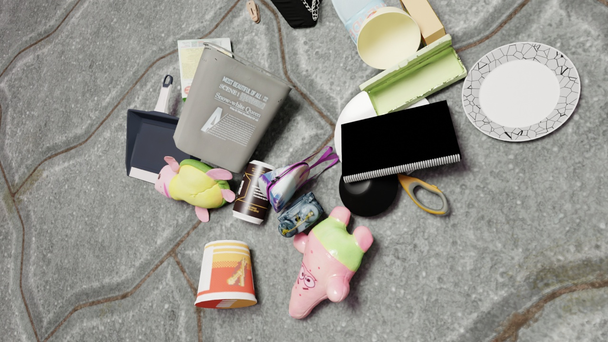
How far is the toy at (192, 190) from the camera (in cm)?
99.6
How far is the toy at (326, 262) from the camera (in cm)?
83.5
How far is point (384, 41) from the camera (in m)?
0.801
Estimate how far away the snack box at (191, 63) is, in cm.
108.9
